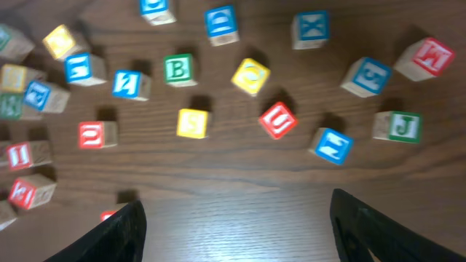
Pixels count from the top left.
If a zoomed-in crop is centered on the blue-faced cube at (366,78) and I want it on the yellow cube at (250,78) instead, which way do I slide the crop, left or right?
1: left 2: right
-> 1
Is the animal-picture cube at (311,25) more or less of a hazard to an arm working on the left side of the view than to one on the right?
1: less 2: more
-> 1
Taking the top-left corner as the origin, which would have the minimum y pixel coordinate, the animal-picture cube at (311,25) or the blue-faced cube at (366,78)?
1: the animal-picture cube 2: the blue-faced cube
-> 1
